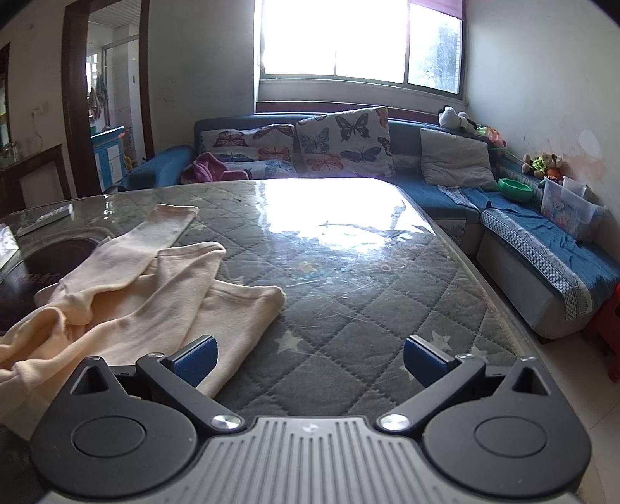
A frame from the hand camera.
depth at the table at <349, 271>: 32 cm
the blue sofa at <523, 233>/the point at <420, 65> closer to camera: The blue sofa at <523, 233>
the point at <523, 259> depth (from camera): 113 cm
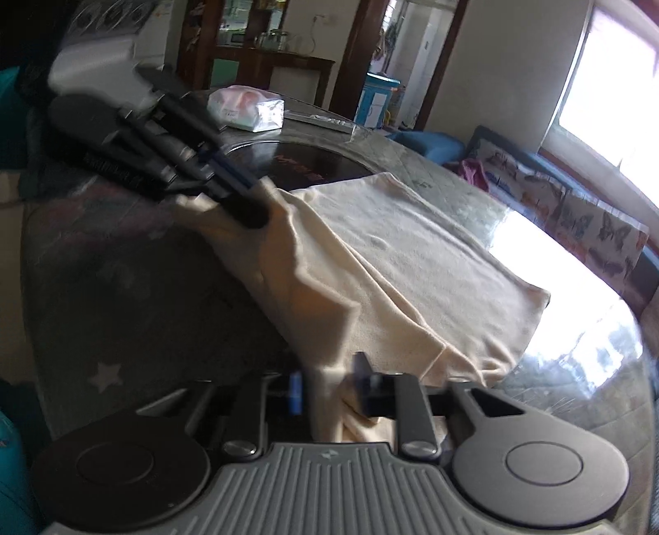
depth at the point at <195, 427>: 7 cm
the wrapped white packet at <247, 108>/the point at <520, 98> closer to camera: The wrapped white packet at <247, 108>
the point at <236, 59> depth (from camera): 175 cm
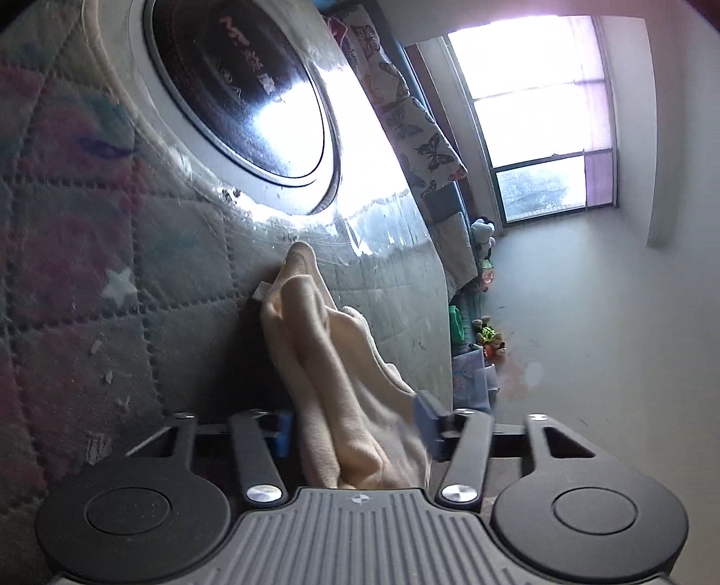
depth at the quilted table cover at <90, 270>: 10 cm
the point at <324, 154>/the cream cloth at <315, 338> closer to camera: The cream cloth at <315, 338>
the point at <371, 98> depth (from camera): 152 cm
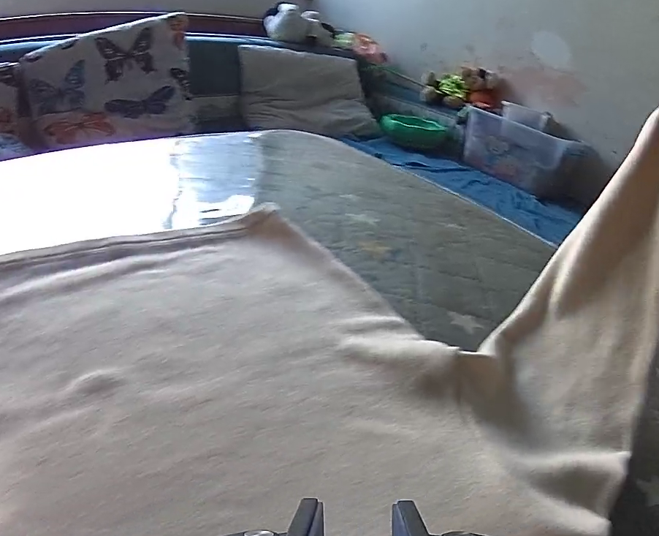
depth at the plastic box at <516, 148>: 200 cm
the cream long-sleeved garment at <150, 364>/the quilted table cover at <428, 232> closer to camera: The cream long-sleeved garment
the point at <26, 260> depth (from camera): 31 cm
